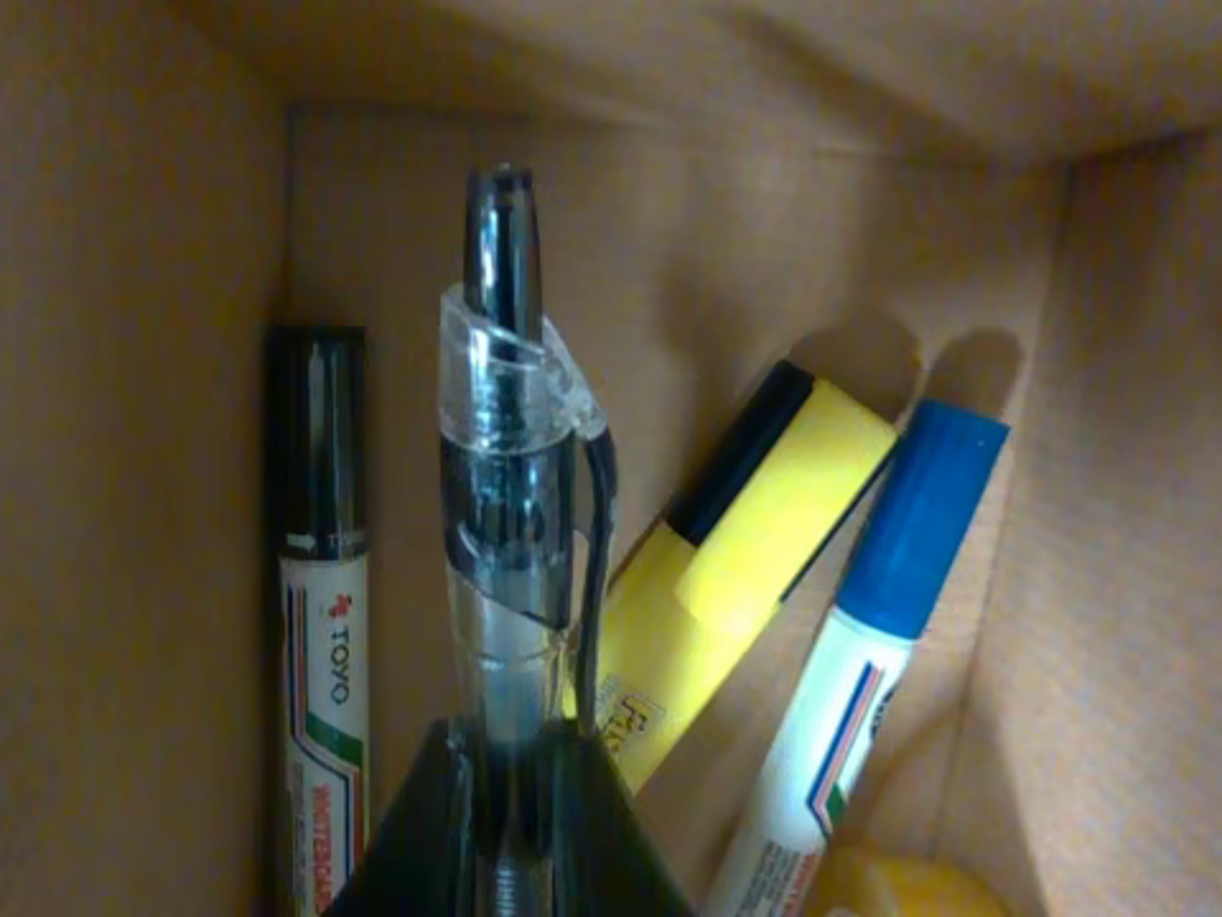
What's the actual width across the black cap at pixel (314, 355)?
1.6 cm
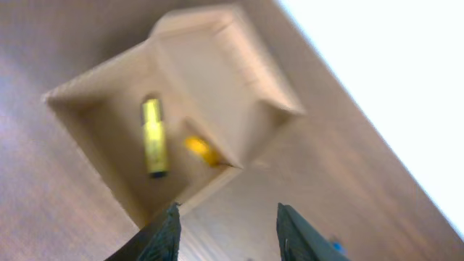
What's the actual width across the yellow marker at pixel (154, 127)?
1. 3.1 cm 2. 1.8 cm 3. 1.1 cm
1. 3.1 cm
